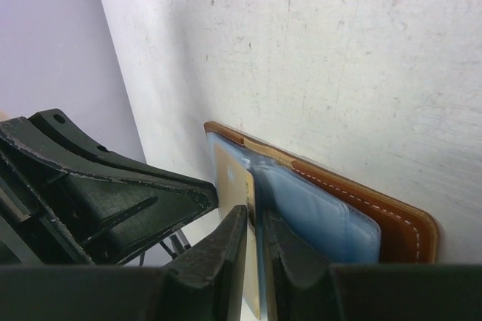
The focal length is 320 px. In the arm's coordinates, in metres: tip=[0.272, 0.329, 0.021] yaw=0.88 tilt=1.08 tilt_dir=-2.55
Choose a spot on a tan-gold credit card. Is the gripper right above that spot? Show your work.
Tan-gold credit card: at (236, 181)
Going straight down, the gripper lands at: (254, 212)
Error right in the picture ~ -0.021 m
Error up in the picture ~ 0.003 m
Picture right, in the arm's axes = (cos(yaw), sin(yaw)) = (cos(0.88), sin(0.88)) = (0.637, 0.771)
Picture up, in the arm's axes = (-sin(yaw), cos(yaw)) = (-0.771, 0.637)
Move = error right * picture right + error up * picture up = -0.021 * (0.637, 0.771) + 0.003 * (-0.771, 0.637) = (-0.016, -0.014) m
Target = tip + move = (0.272, 0.329) + (-0.016, -0.014) = (0.256, 0.315) m
Distance to move = sqrt((-0.016)**2 + (-0.014)**2) = 0.021 m
Lined up (within 0.02 m)? 0.021 >= 0.02, so no
